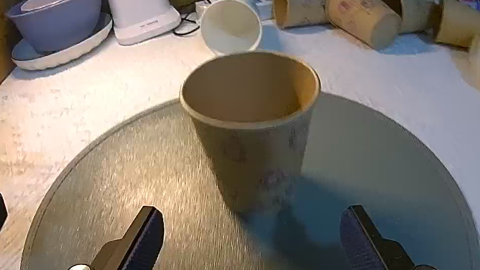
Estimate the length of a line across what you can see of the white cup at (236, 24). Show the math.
Actual span ≈ 7.3 cm
Edges: (198, 30), (261, 21)
Span in pixels = √((261 − 198)² + (30 − 21)²) = 64 px
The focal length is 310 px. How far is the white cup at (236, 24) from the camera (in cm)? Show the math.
Depth = focal length × actual span / span in pixels = 310 × 7.3 / 64 = 35.4 cm
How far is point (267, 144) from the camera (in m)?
0.14
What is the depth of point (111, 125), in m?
0.28
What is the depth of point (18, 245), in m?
0.17
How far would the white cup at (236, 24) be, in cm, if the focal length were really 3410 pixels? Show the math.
Depth = focal length × actual span / span in pixels = 3410 × 7.3 / 64 = 389.0 cm
